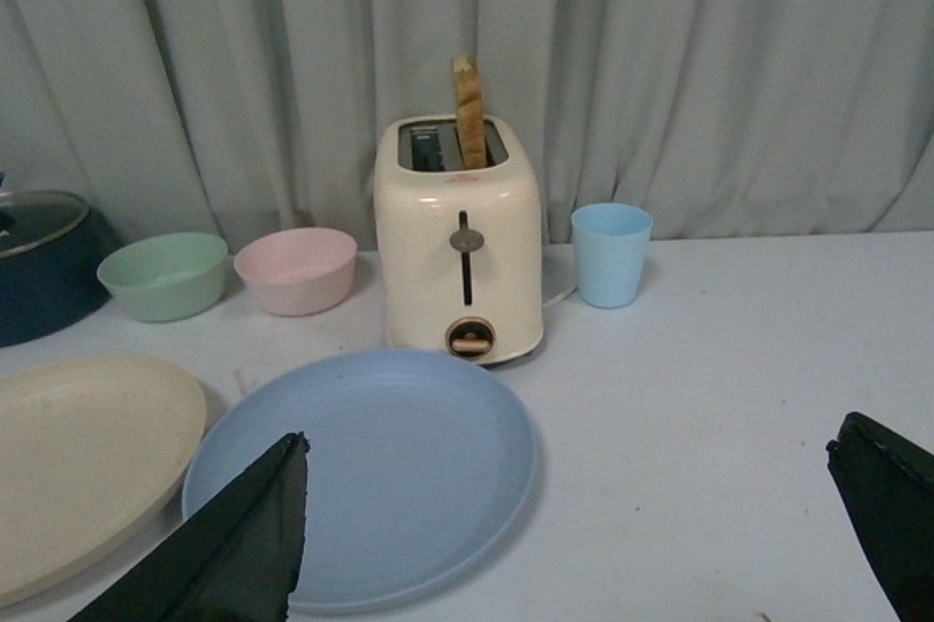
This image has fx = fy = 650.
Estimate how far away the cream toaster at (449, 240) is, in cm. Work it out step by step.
Actual size ~ 12.6 cm
Edge pixels: (379, 241), (540, 239)
Apparent size = sqrt((540 - 379)**2 + (241 - 239)**2) = 161 px
Depth = focal length * actual size / apparent size = 650 * 12.6 / 161 = 50.9 cm
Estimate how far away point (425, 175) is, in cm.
48.9
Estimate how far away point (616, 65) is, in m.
0.618
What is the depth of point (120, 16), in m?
0.572
